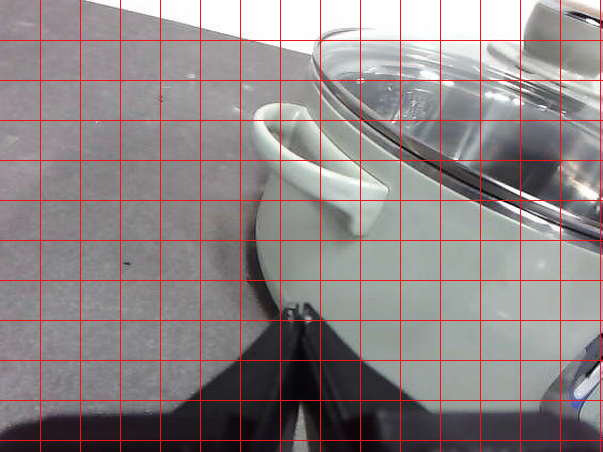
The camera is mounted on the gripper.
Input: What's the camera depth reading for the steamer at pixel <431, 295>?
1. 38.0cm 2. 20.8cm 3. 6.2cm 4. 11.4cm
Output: 2.
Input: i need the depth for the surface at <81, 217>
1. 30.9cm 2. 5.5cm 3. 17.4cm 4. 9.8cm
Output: 1.
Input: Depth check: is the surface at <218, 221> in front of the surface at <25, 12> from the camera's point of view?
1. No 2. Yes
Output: 2.
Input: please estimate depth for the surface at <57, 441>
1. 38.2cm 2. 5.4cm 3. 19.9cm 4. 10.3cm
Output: 2.
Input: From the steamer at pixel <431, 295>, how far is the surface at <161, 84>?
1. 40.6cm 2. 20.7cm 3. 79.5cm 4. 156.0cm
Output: 1.
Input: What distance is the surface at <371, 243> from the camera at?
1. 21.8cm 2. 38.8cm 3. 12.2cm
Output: 1.
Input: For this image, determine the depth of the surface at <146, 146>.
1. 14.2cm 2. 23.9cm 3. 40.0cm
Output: 3.
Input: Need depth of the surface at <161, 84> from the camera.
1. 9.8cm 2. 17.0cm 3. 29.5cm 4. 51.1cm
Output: 4.
